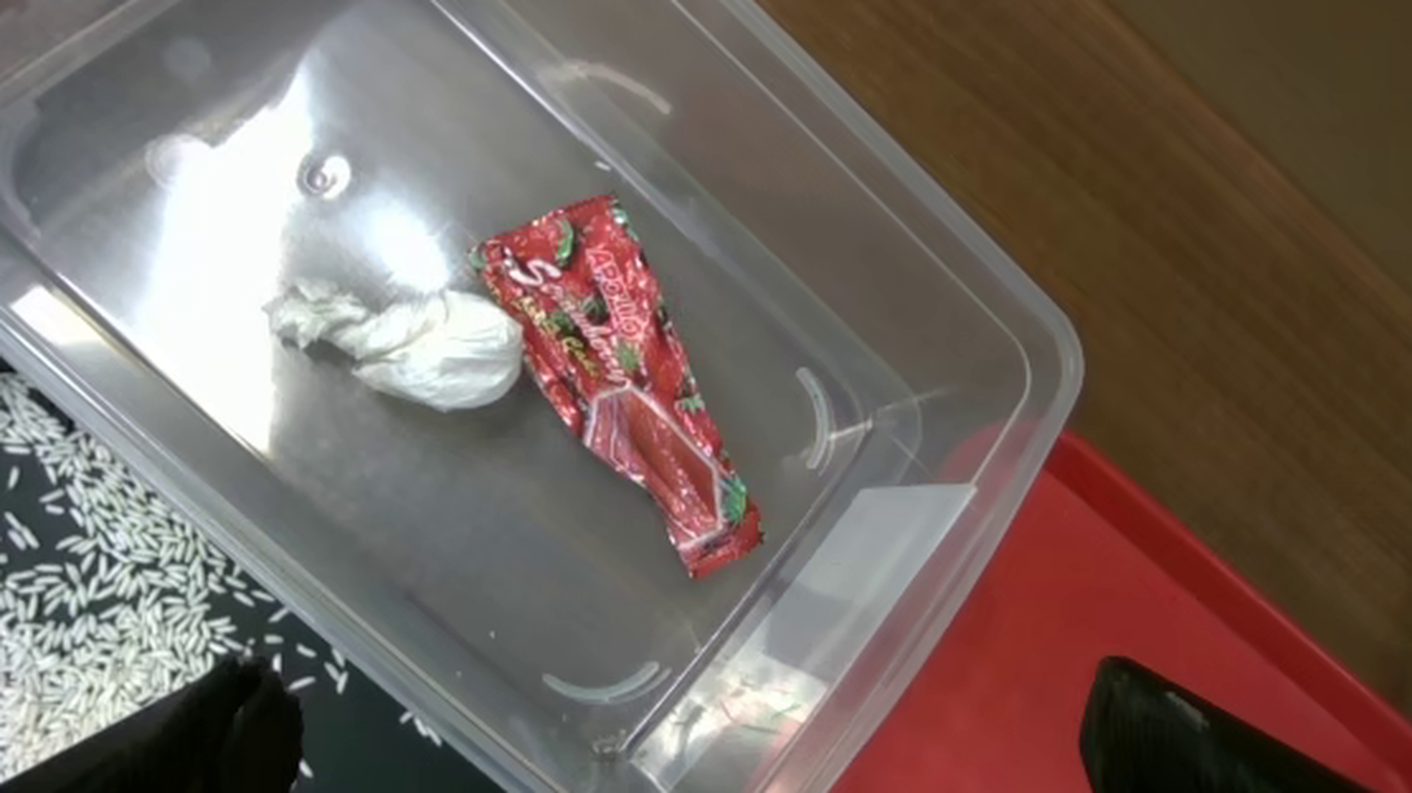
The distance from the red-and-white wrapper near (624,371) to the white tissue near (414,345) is 71 millimeters.
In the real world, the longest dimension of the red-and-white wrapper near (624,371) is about 135 millimeters.
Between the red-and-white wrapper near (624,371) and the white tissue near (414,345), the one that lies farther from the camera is the red-and-white wrapper.
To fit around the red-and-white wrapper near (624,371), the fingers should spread 46 millimeters.
